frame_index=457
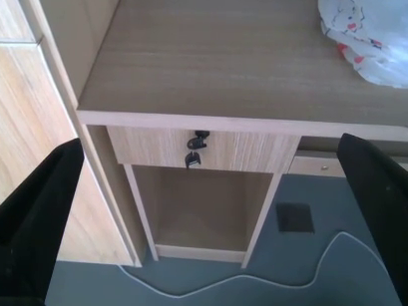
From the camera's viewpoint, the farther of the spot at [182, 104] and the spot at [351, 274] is the spot at [351, 274].
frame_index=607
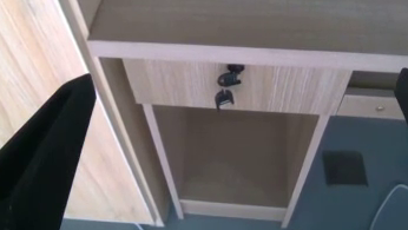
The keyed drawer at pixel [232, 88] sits 531 mm from the camera.
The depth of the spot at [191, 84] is 534 mm.
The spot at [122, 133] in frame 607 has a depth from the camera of 656 mm.
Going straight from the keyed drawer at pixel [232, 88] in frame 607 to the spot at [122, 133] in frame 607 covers 225 mm.
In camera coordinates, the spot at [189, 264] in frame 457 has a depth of 1066 mm.
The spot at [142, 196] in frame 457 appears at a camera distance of 740 mm.
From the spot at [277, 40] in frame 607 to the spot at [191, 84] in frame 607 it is 140 mm.
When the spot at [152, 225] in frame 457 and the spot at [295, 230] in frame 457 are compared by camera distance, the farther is the spot at [295, 230] in frame 457.
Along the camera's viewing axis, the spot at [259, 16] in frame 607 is 474 mm out.
